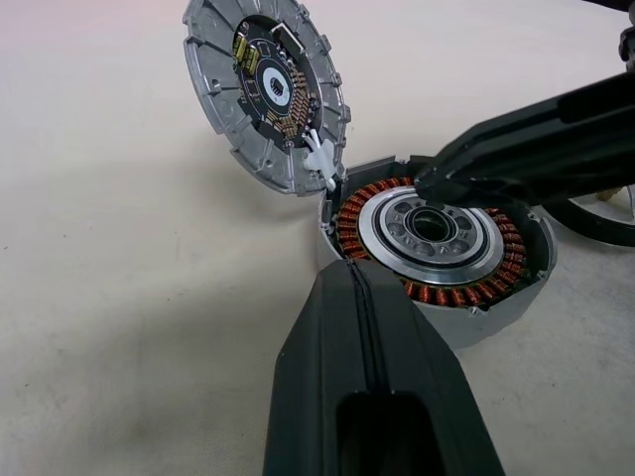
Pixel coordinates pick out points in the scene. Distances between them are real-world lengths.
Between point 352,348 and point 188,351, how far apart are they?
0.324 feet

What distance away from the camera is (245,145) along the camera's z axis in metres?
0.133

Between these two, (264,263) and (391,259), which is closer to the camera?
(391,259)

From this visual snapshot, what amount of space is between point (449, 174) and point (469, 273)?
3.9 cm

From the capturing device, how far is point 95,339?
147 mm

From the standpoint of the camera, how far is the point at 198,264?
0.574 feet

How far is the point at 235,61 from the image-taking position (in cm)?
14.0

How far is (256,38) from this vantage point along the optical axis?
0.155m

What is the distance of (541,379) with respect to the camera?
0.461ft

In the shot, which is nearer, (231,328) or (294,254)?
(231,328)

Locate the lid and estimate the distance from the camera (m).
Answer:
[269, 94], 0.156 m

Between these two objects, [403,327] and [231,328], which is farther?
[231,328]

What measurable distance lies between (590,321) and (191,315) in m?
0.163

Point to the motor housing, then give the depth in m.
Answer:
(442, 243), 0.155 m

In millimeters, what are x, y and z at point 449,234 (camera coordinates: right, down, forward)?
(55, -2, 160)

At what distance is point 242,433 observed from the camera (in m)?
0.124

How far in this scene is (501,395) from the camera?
136 mm

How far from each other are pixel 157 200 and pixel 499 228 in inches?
6.58

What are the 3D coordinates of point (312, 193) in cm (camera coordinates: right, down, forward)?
(-0.2, -1.9, 16.3)
